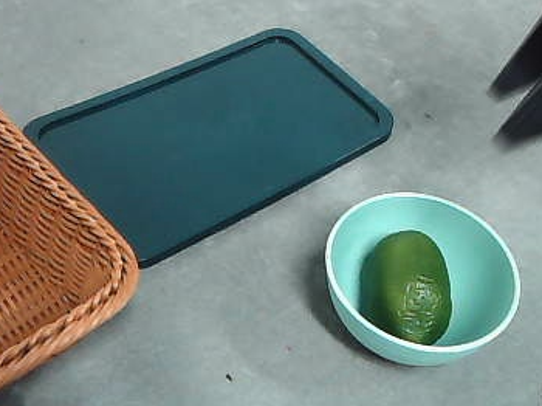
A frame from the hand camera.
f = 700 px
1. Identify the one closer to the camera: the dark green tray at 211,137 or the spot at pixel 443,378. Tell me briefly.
The spot at pixel 443,378, I think.
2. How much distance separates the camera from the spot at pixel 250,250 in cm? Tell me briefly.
Around 49.6 cm.
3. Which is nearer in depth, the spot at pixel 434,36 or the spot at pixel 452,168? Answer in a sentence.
That's the spot at pixel 452,168.
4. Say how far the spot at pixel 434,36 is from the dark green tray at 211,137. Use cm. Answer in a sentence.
I get 26.1 cm.
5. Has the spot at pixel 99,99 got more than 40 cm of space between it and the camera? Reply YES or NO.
YES
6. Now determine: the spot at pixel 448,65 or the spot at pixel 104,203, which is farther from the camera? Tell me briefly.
the spot at pixel 448,65
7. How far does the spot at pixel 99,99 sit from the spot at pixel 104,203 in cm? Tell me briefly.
Around 10.8 cm.
